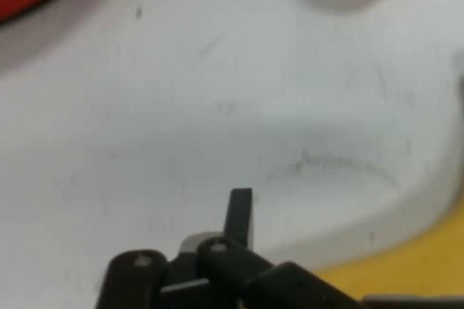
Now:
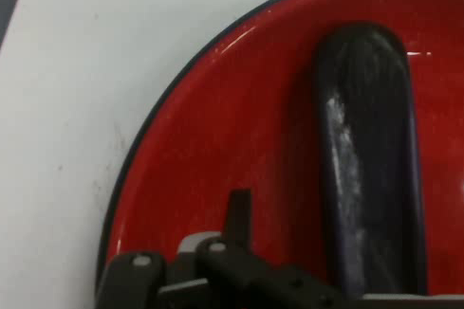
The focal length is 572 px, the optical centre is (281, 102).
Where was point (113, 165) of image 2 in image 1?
out of view
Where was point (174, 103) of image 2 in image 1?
out of view
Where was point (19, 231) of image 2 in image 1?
out of view
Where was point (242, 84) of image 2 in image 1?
out of view
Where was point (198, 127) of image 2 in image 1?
out of view
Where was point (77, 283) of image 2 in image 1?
out of view
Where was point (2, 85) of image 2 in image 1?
out of view
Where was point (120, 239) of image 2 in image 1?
out of view
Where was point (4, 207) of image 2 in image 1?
out of view
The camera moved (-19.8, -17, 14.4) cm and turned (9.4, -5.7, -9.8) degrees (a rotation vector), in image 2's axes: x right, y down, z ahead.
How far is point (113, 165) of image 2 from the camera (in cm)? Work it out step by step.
In image 1: out of view, so can't triangulate
Depth by eye: about 24.3 cm
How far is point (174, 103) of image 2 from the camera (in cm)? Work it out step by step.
In image 1: out of view, so can't triangulate
Depth by eye: about 21.3 cm
